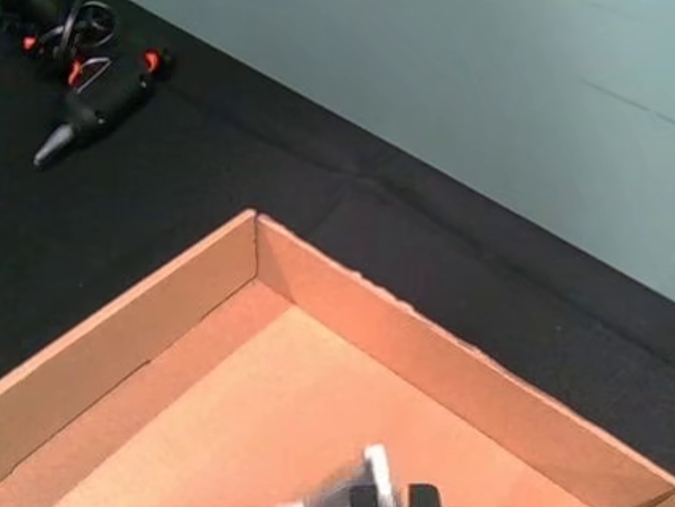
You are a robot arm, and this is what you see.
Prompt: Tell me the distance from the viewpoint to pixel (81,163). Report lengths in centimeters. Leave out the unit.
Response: 34

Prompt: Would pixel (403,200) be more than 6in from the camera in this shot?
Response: Yes

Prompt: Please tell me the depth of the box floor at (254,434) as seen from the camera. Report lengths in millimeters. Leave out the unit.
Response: 240

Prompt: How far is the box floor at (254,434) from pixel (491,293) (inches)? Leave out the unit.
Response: 5

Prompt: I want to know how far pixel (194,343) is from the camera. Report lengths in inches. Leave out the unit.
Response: 11

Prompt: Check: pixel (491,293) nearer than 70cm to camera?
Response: Yes

